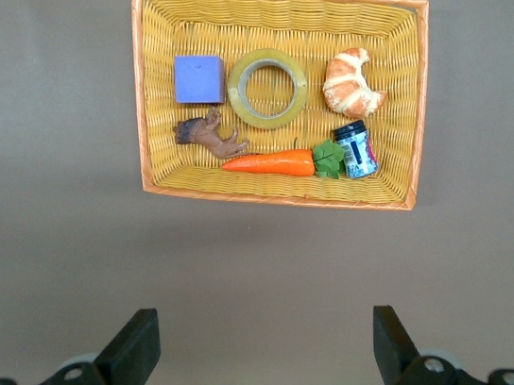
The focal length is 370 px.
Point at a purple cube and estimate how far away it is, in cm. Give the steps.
Position in the image: (199, 74)
Endpoints: (175, 79), (224, 79)
Size in the image = 224 - 175 = 49 px
Physical size ~ 6.6 cm
Distance from the camera = focal length * physical size / size in the image = 370 * 6.6 / 49 = 49.8 cm
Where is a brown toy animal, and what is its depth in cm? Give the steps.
Position in the image: (197, 130)
Endpoints: (207, 148), (219, 113)
Size in the image = sqrt((219 - 207)**2 + (148 - 113)**2) = 37 px
Physical size ~ 5.5 cm
Distance from the camera = focal length * physical size / size in the image = 370 * 5.5 / 37 = 55.0 cm
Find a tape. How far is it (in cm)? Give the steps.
Position in the image: (261, 58)
Endpoints: (254, 50), (280, 125)
Size in the image = sqrt((280 - 254)**2 + (125 - 50)**2) = 79 px
Physical size ~ 10.9 cm
Distance from the camera = focal length * physical size / size in the image = 370 * 10.9 / 79 = 51.1 cm
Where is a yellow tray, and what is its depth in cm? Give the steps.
Position in the image: (223, 22)
Endpoints: (136, 89), (424, 104)
Size in the image = sqrt((424 - 136)**2 + (104 - 89)**2) = 288 px
Physical size ~ 39.1 cm
Distance from the camera = focal length * physical size / size in the image = 370 * 39.1 / 288 = 50.2 cm
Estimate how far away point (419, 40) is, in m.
0.48
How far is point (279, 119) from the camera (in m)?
0.52
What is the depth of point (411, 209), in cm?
52.1
